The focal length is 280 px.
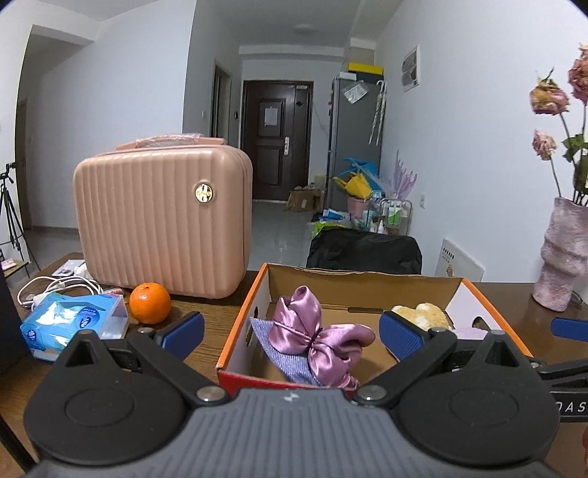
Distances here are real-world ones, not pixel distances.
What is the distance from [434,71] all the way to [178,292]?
191.4 cm

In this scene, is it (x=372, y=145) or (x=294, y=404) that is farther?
(x=372, y=145)

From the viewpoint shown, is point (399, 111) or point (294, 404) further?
point (399, 111)

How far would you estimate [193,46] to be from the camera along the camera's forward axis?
209.4 centimetres

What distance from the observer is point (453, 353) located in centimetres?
8.1

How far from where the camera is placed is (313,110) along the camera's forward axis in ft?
13.85

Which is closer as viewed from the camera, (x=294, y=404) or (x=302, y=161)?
(x=294, y=404)

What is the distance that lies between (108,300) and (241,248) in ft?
0.70

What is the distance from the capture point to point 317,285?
1.368ft

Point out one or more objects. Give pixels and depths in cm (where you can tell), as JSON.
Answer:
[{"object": "pink satin scrunchie", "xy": [315, 335], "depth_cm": 25.9}, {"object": "lilac knit cloth", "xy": [265, 329], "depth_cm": 28.6}, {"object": "blue tissue pack", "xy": [74, 324], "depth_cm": 24.4}, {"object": "pink vase", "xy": [562, 253]}, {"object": "orange-rimmed cardboard box", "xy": [244, 313], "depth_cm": 28.6}, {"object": "pink ribbed case", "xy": [161, 220], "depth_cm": 36.7}]

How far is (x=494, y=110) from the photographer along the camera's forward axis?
0.85 m

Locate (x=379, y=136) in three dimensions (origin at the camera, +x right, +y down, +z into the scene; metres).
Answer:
(0.932, -1.177, 2.698)

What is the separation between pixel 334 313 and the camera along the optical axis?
41.8cm

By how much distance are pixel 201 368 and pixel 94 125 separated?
3205 millimetres

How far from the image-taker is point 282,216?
395.6cm

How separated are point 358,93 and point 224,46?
78.50 inches

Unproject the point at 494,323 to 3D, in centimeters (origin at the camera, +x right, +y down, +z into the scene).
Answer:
(26.9, 10.3, 28.2)

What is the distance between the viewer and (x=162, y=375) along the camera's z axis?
65 mm
